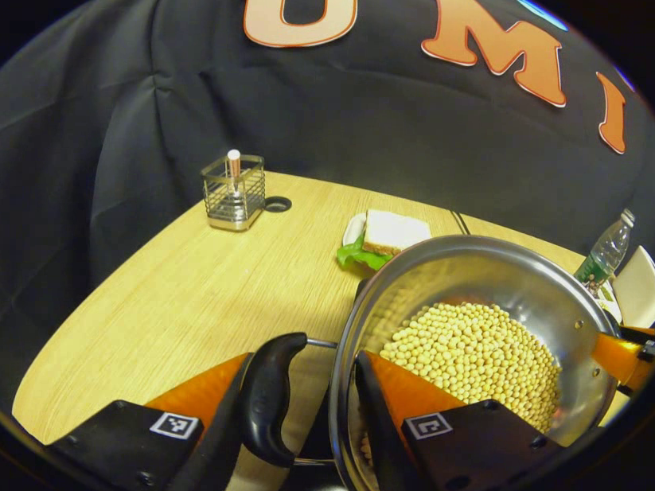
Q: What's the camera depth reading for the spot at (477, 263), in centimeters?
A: 20.0 cm
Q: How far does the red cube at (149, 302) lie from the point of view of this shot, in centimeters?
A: not in frame
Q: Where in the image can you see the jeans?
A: no jeans visible
